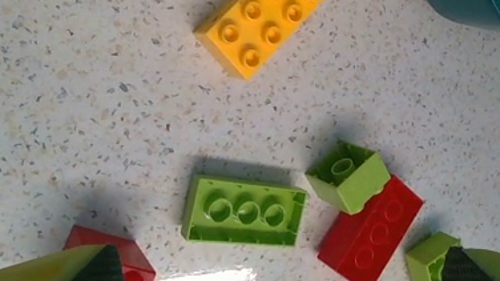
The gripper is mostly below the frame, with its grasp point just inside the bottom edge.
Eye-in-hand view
Query: The red lego at (371, 235): left or right of the hand?
Result: Right.
Query: How far should the end effector advance along its axis to be level with the green lego at (244, 211) in metres?
Result: ~0.144 metres.
Query: How far off is the orange-yellow lego at (263, 12) from the hand's fingertips in metres?
Result: ~0.174 metres.
